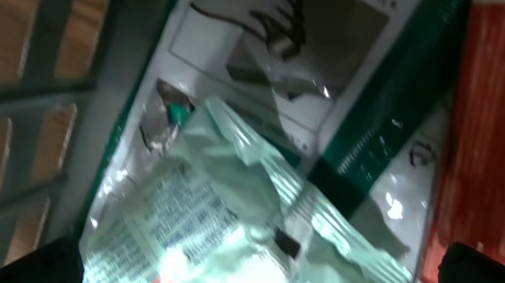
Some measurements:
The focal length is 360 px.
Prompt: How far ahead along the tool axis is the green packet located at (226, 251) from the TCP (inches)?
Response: 0.2

